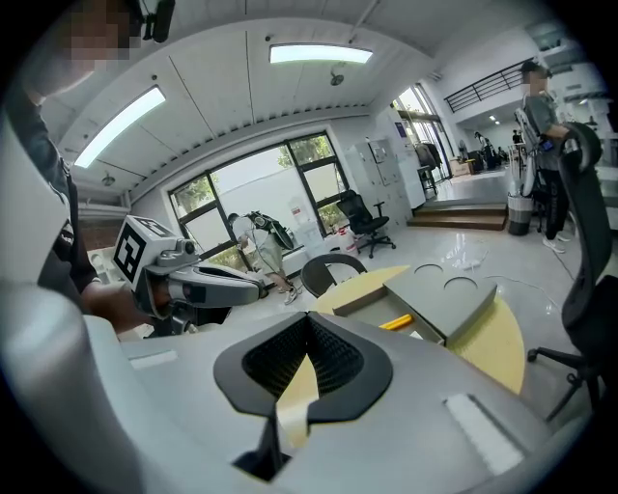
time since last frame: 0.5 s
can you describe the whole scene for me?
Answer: it's a bright indoor workspace with a white ceiling, strip lights and big dark-framed windows, seen through a fisheye lens. a gripper is in the foreground near a table, and a second device with a black and white marker is on the left. a few people are around the room, along with some black office chairs.
Find the distance between the point at (x=253, y=152) and the camera. I need it in feet.
Answer: 8.2 ft
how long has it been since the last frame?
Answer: it's been 0.5 s since the last frame.
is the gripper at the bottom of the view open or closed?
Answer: partly open
Need the farther of the point at (x=190, y=205) and the spot at pixel (x=396, y=321) from the camera.
Answer: the point at (x=190, y=205)
please estimate depth for the point at (x=437, y=165)
I need it in feet.
Answer: 10.1 ft
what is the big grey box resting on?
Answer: the grey box is on the round yellow table.
